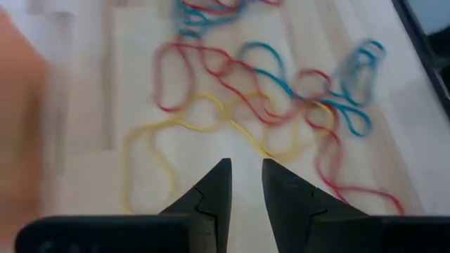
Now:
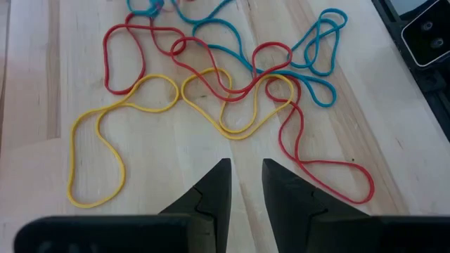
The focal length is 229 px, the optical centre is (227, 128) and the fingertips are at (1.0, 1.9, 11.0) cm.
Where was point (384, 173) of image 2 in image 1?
[415, 203]
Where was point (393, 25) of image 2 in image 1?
[428, 61]
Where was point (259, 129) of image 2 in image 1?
[299, 154]
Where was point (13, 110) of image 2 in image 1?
[73, 120]
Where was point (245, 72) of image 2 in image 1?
[286, 97]
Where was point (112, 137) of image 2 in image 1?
[164, 152]
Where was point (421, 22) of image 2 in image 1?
out of view
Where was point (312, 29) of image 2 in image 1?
[350, 59]
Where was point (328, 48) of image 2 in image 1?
[365, 79]
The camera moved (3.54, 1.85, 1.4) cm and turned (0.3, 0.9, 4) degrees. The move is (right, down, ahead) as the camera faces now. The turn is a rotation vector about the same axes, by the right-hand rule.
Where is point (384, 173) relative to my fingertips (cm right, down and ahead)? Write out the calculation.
Match in image 1: (415, 203)
Lens distortion: small
Corrected for the turn = (415, 203) rotated by (-0.3, -0.9, -4) degrees = (414, 190)
Parallax in x = 414 - 384 = 30 px
Pixels from centre = 414 - 227 = 187 px
Depth = (focal length * move right - pixels from centre * move ahead) / parallax = (229 * 3.54 - 187 * 1.4) / 30 = (810.66 - 261.8) / 30 = 548.86 / 30 = 18.3 cm
Right of the camera ~ 12.8 cm
Down from the camera ~ 3.6 cm
Offset = (right, down, depth) - fingertips = (12.8, 3.6, 18.3) - (1.0, 1.9, 11.0) = (11.8, 1.7, 7.3) cm
Between the fingers? no
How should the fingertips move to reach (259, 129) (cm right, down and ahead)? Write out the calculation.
Match in image 1: (299, 154)
Lens distortion: small
Corrected for the turn = (299, 154) rotated by (-0.3, -0.9, -4) degrees = (297, 150)
Parallax in x = 297 - 259 = 38 px
Pixels from centre = 297 - 227 = 70 px
Depth = (focal length * move right - pixels from centre * move ahead) / parallax = (229 * 3.54 - 70 * 1.4) / 38 = (810.66 - 98) / 38 = 712.66 / 38 = 18.8 cm
Right of the camera = (x - centre x) * depth / focal length = (259 - 227) * 18.8 / 229 = 2.6 cm
Down from the camera = (y - centre y) * depth / focal length = (129 - 128) * 18.8 / 229 = 0.1 cm
Offset = (right, down, depth) - fingertips = (2.6, 0.1, 18.8) - (1.0, 1.9, 11.0) = (1.6, -1.8, 7.8) cm
Between the fingers? no
